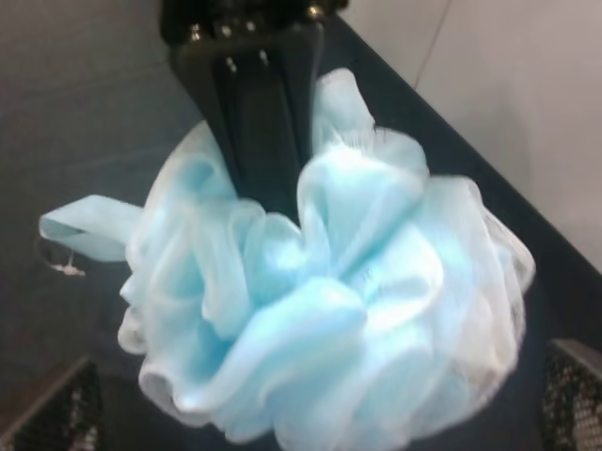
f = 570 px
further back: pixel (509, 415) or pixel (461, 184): Pixel (509, 415).
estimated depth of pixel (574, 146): 57 cm.
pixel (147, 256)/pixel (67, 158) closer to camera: Pixel (147, 256).
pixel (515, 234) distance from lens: 58 cm.
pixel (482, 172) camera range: 63 cm.
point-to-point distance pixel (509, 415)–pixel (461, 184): 33 cm.
